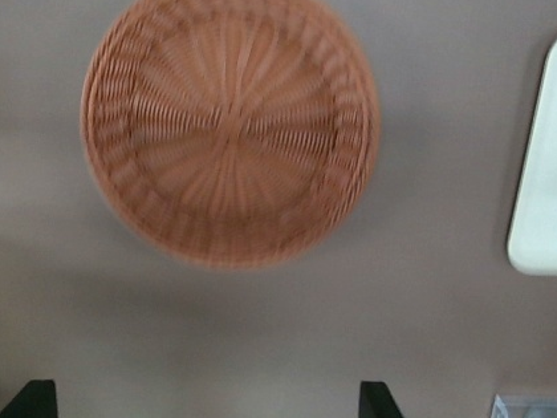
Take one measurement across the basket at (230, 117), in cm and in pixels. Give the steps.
Physical size ≈ 28.7 cm
Opposite edges: (81, 119), (378, 119)
Size in pixels = 378 - 81 = 297 px
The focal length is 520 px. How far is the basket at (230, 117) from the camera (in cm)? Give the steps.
Depth = focal length × physical size / size in pixels = 520 × 28.7 / 297 = 50.2 cm
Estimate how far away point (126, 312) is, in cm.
65.0
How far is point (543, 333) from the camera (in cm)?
62.8
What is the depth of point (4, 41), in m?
0.54
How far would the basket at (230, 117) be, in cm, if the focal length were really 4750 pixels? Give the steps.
Depth = focal length × physical size / size in pixels = 4750 × 28.7 / 297 = 459.0 cm
